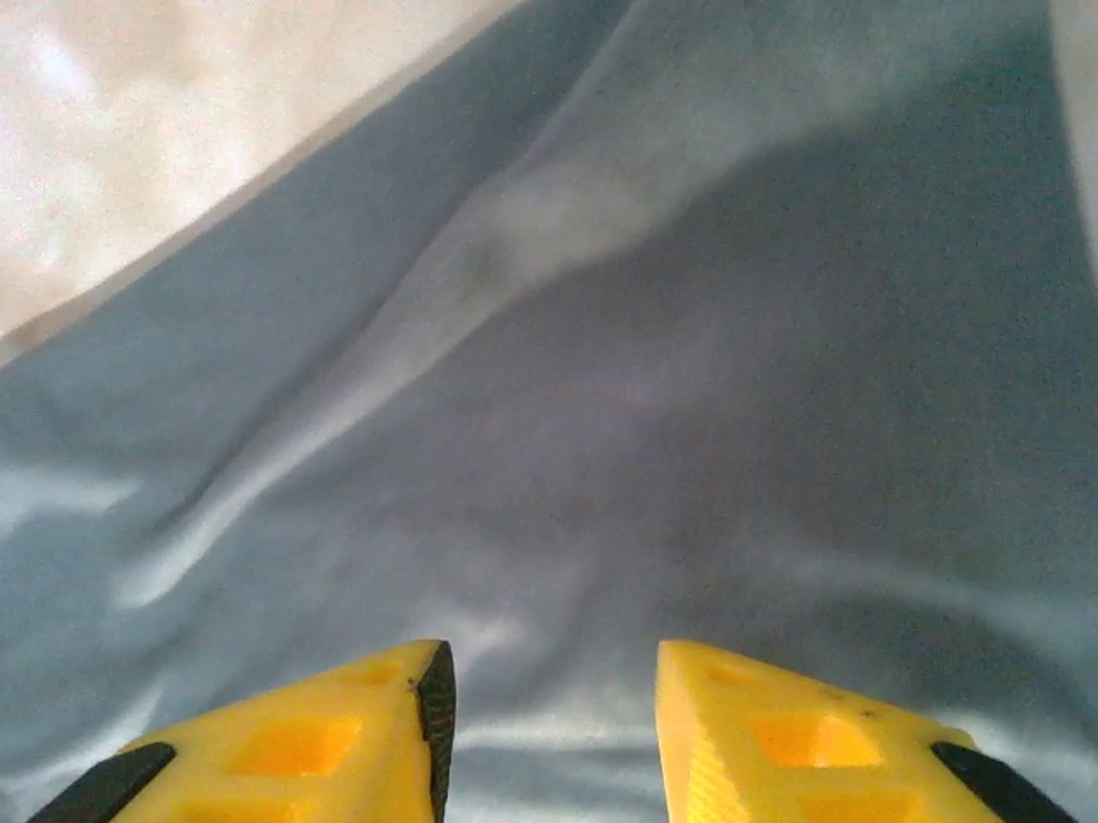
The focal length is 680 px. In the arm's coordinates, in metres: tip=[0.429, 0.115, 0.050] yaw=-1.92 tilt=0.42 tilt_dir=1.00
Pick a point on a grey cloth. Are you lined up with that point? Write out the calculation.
Grey cloth: at (680, 324)
Spot straight below the gripper: (633, 541)
Offset right in the image ≈ 0.006 m
Offset up in the image ≈ 0.042 m
Image right, in the arm's axes = (cos(yaw), sin(yaw)) = (cos(-1.92), sin(-1.92)) = (-0.342, -0.940)
Image up, in the arm's axes = (-sin(yaw), cos(yaw)) = (0.940, -0.342)
Move = offset right · image right + offset up · image up = 0.006 · (-0.342, -0.940) + 0.042 · (0.940, -0.342) = (0.037, -0.020) m
New position = tip + move = (0.429, 0.115) + (0.037, -0.020) = (0.466, 0.095) m
Length of the move = √(0.037² + (-0.020)²) = 0.042 m
Lined up (within 0.02 m)? 0.042 ≥ 0.02, so no
